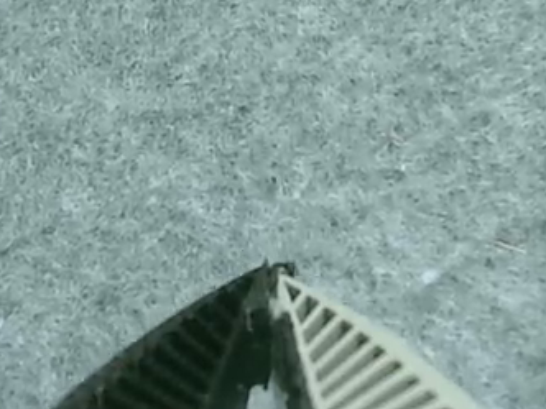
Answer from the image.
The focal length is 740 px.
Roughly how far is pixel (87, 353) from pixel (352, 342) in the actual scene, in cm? 9.2 centimeters.
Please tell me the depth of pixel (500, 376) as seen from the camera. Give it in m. 0.158 meters.
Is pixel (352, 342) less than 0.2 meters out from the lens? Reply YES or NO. YES.
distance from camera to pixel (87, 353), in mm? 183 millimeters.
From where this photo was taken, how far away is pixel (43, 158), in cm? 19.6 centimeters.
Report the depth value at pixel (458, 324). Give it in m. 0.162 meters.
